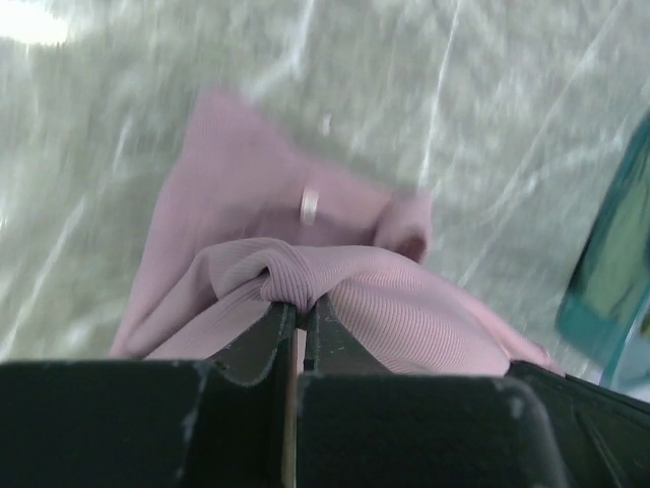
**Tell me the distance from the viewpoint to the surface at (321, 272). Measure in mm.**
Roughly 135 mm.

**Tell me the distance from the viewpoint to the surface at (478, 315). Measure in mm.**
Roughly 199 mm.

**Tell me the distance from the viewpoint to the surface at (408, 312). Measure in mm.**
Roughly 169 mm.

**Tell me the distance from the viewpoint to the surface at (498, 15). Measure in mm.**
Roughly 284 mm.

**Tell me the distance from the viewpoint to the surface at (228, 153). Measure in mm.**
Roughly 221 mm.

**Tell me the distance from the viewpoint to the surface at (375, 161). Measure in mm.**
Roughly 275 mm.

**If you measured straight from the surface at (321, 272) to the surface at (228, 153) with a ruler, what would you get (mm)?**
Around 118 mm.

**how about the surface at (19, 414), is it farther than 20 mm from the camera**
Yes.

